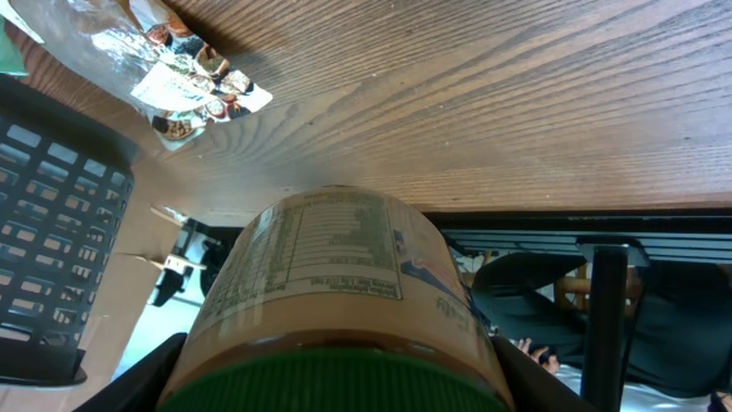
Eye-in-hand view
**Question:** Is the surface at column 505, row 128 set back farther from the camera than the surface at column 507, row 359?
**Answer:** yes

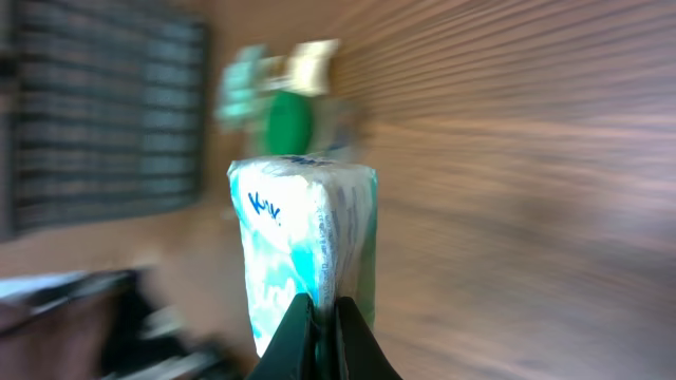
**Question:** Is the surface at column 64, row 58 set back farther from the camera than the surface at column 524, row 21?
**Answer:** yes

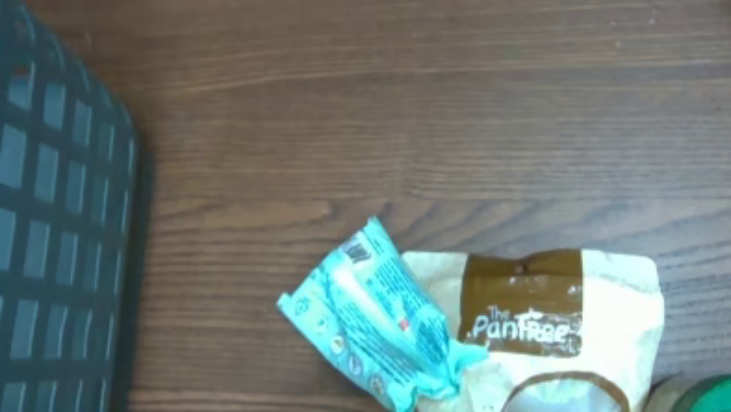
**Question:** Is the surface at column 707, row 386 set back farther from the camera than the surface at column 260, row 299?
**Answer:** no

